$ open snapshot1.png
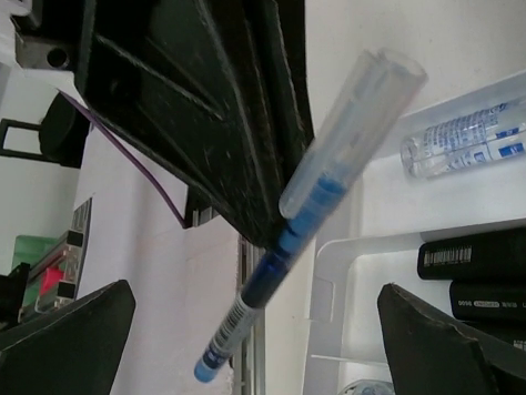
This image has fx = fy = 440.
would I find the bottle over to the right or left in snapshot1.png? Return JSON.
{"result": "right"}
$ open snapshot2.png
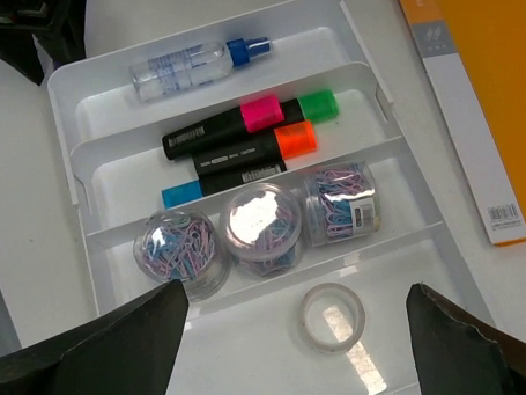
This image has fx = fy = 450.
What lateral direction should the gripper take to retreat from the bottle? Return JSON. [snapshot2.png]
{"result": "right"}
